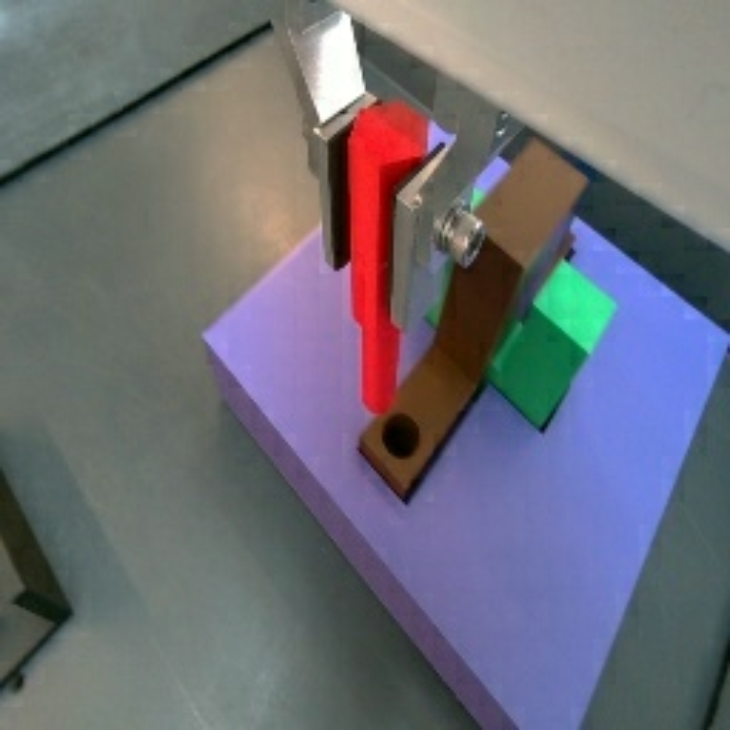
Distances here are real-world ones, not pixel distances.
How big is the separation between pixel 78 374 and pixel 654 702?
377 millimetres

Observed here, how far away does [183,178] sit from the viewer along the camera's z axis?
376mm

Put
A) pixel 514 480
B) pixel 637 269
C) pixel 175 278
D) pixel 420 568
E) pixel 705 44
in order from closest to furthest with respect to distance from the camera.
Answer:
pixel 705 44 → pixel 420 568 → pixel 514 480 → pixel 637 269 → pixel 175 278

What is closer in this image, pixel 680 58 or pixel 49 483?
pixel 680 58

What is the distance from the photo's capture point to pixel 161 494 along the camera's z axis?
0.876ft

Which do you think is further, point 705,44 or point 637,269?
point 637,269

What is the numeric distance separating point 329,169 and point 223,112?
0.332 metres

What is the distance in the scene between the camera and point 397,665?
0.784 ft

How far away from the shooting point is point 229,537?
260 millimetres

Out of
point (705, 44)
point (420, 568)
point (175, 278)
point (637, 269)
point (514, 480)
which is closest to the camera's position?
point (705, 44)

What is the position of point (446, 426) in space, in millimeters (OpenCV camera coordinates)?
(45, 24, 226)

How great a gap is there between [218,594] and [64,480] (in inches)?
4.35

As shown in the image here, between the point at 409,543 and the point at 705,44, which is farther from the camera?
the point at 409,543

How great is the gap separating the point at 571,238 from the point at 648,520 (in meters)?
0.138

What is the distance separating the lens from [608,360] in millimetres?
263

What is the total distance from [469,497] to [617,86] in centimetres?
18.2

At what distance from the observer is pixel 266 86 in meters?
0.434

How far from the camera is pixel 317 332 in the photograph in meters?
0.257

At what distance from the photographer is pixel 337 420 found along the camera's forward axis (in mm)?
235

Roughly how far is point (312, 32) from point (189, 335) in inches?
8.93

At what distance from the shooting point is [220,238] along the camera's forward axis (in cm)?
35.2

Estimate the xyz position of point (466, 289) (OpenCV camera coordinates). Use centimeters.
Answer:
(5.1, -2.6, 20.8)

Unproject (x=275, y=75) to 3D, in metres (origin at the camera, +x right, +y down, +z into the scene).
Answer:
(-0.082, -0.217, 0.442)
